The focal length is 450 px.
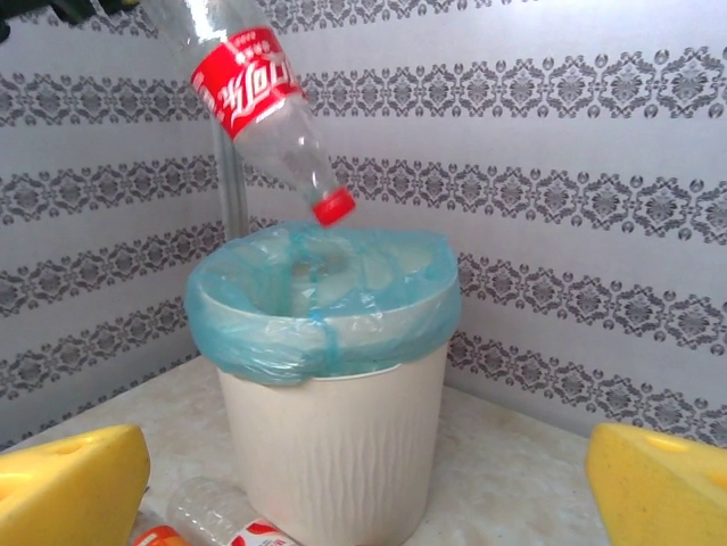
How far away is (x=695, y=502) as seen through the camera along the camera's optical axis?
0.212 feet

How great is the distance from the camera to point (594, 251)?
581 millimetres

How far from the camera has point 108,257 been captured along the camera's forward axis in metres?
0.77

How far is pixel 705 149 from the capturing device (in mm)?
486

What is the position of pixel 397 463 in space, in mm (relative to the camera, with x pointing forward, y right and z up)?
(428, 33, -184)

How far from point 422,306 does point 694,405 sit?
442mm

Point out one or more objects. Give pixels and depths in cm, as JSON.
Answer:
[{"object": "light blue-green plastic bag", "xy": [319, 330], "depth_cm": 34.3}]

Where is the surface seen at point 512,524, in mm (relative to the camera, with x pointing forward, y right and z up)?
(507, 172, -290)

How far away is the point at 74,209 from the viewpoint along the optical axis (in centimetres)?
71.3

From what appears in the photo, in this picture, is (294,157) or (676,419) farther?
(676,419)

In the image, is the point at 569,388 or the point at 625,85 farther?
the point at 569,388

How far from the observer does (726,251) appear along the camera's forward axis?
0.50 m

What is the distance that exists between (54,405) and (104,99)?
512 millimetres

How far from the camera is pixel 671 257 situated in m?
0.53

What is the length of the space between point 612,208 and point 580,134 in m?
0.10

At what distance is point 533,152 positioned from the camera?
23.33 inches

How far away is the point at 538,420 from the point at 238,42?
2.121 feet

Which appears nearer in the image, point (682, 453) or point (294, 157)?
point (682, 453)
